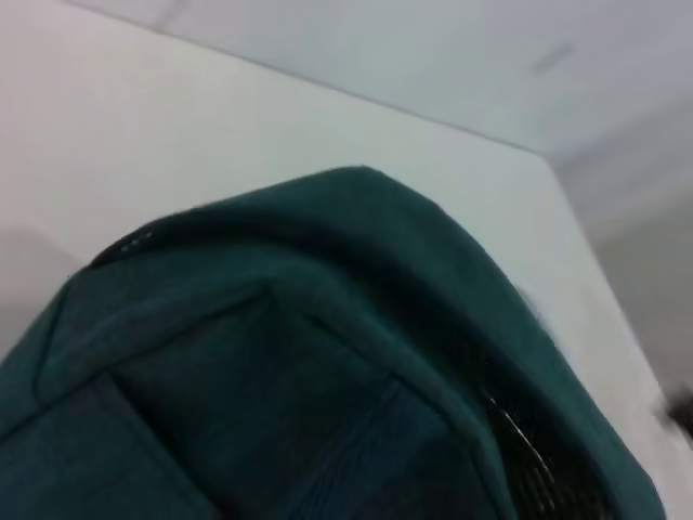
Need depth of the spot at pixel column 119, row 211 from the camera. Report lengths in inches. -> 14 in
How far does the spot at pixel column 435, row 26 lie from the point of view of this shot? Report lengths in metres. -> 0.53 m
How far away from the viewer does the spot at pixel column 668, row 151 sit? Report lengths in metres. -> 1.08 m
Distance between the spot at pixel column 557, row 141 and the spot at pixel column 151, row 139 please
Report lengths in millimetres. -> 632 mm
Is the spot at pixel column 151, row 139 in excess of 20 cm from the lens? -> yes
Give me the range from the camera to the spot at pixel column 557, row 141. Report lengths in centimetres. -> 88 cm
